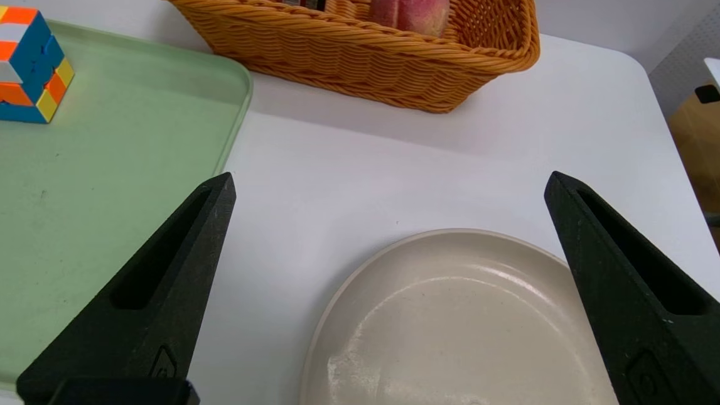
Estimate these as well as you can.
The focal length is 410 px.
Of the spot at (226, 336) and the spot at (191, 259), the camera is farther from the spot at (226, 336).
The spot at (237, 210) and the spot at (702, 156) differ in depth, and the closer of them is the spot at (237, 210).
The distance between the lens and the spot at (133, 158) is twelve inches.
